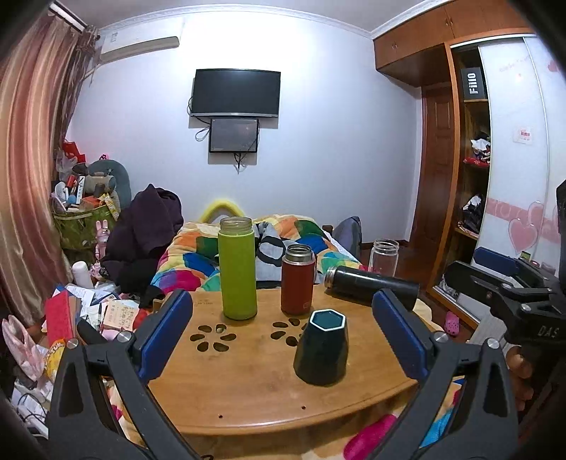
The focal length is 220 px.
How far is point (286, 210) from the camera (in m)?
2.020
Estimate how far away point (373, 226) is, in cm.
231.5
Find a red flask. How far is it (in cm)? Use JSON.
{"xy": [298, 280], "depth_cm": 37.5}
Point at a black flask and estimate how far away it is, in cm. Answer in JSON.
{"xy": [371, 283], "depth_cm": 41.6}
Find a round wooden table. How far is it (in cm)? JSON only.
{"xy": [248, 389], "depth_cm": 22.0}
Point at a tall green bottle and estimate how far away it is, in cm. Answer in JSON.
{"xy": [238, 269], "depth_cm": 34.8}
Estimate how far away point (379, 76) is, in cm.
179.8
